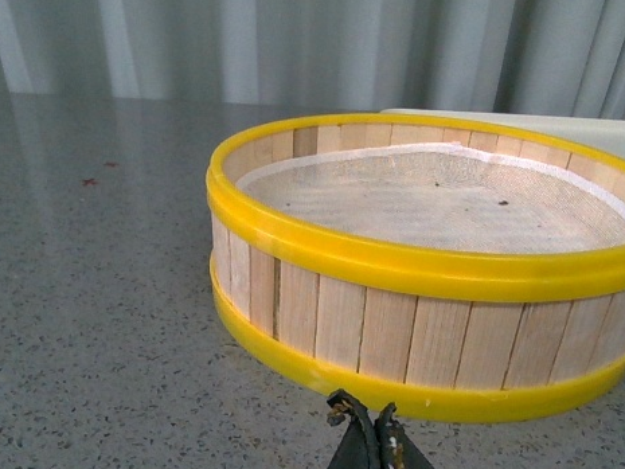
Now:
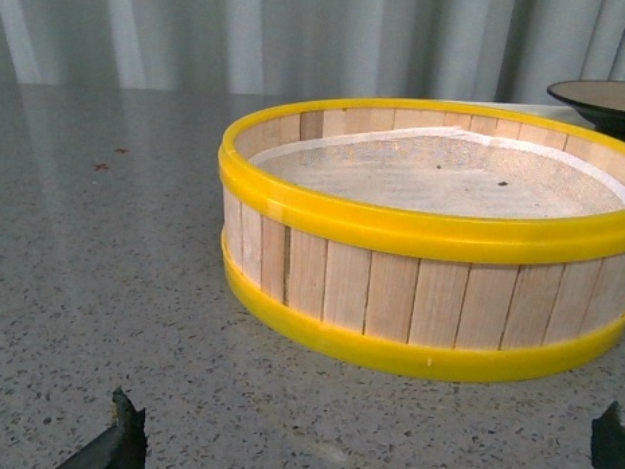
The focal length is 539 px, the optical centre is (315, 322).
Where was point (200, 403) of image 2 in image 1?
[183, 449]
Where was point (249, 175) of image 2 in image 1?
[237, 202]
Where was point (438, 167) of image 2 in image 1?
[437, 184]
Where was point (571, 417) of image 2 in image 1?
[579, 462]
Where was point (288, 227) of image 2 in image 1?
[277, 259]
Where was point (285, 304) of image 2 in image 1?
[275, 338]
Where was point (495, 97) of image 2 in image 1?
[494, 106]
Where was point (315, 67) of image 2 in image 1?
[311, 76]
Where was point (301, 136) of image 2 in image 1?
[295, 153]
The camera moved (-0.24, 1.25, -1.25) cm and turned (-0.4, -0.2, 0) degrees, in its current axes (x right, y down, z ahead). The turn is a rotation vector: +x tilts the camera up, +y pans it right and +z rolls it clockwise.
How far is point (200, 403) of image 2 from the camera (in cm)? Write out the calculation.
Same point in image 1: (183, 449)
Lens distortion: small
Without the rotation = (183, 449) rotated by (0.4, 0.2, 0) degrees = (185, 445)
Shift in y = 445 - 403 = 42 px
Pixels from centre = 445 - 322 = 123 px
Depth = (focal length · move down - pixels from centre · move ahead) / shift = (539 · 1.25 - 123 · (-1.25)) / 42 = (673.75 - (-153.75)) / 42 = 827.5 / 42 = 19.7 cm
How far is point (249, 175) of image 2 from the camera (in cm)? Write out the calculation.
Same point in image 1: (237, 202)
Lens distortion: small
Without the rotation = (237, 202) rotated by (0.4, 0.2, 0) degrees = (239, 198)
Shift in y = 198 - 175 = 23 px
Pixels from centre = 198 - 322 = -124 px
Depth = (focal length · move down - pixels from centre · move ahead) / shift = (539 · 1.25 - (-124) · (-1.25)) / 23 = (673.75 - 155) / 23 = 518.75 / 23 = 22.6 cm
